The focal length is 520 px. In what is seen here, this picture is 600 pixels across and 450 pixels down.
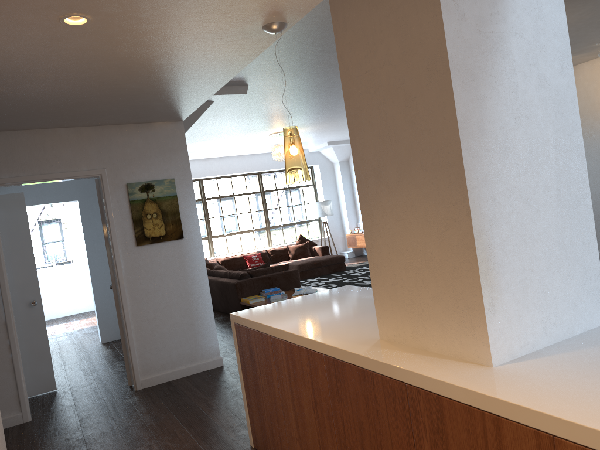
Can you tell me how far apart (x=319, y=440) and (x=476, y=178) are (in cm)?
147

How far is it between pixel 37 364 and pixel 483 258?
16.4 feet

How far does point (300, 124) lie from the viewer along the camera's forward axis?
9526 mm

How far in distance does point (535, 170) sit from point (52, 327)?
9.71m

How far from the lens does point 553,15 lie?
184 centimetres

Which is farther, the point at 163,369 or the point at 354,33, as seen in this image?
the point at 163,369

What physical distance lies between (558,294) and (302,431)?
4.66 ft

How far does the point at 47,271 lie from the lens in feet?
35.0

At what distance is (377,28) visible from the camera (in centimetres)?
188

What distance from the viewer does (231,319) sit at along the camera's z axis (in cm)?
329

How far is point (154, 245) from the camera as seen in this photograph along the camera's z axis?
16.5 ft

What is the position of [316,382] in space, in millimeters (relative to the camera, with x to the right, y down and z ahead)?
(73, 715, 2360)

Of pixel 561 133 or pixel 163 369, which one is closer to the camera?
pixel 561 133

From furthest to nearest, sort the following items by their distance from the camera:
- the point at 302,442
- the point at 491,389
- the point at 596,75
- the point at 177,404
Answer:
the point at 596,75 > the point at 177,404 > the point at 302,442 > the point at 491,389

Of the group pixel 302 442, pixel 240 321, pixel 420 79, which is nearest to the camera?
pixel 420 79

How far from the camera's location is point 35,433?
4139 millimetres

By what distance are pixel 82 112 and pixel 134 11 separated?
2.03 metres

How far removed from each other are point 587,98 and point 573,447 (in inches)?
315

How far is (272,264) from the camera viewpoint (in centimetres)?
1169

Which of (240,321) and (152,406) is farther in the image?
(152,406)

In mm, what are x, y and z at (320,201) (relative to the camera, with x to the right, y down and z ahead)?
(520, -579, 13000)

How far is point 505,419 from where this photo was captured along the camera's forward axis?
1388mm

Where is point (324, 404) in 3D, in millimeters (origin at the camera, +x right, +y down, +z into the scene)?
(111, 800, 2314)
